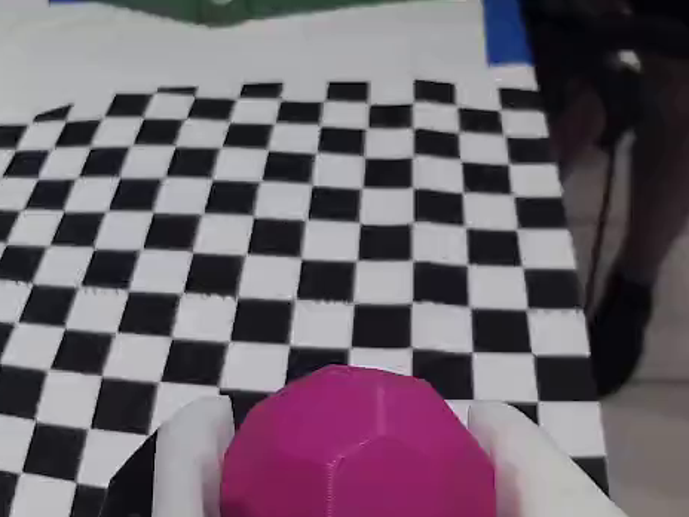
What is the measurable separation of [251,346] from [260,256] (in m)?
0.042

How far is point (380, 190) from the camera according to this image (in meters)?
0.323

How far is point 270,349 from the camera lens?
0.876 feet

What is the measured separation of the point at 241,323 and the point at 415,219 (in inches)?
3.20

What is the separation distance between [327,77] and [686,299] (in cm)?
85.8

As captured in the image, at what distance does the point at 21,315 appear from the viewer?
0.898 feet

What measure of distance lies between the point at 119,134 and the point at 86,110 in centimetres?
2.9

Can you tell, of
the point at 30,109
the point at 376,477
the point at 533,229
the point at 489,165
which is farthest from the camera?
the point at 30,109

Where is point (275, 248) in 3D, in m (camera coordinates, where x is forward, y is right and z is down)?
(0.300, -0.025, -0.004)

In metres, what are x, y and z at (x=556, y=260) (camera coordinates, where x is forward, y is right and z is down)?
(0.298, 0.079, 0.001)

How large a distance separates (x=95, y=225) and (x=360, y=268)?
0.107m

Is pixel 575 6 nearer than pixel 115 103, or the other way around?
pixel 115 103

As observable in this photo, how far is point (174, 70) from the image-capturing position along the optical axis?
1.266 feet

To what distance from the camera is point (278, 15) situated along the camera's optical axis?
425mm

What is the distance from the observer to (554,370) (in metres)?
0.262

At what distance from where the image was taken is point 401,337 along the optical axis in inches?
10.68

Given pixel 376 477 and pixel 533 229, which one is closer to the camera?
pixel 376 477

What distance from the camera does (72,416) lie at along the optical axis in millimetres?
245

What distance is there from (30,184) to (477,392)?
206 mm

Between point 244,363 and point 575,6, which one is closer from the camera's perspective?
point 244,363

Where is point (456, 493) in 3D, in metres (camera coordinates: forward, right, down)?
(0.093, 0.013, 0.028)

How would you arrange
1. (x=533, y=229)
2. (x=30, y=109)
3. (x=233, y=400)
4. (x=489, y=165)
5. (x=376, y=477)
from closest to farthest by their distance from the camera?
(x=376, y=477) < (x=233, y=400) < (x=533, y=229) < (x=489, y=165) < (x=30, y=109)

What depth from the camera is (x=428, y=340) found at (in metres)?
0.271
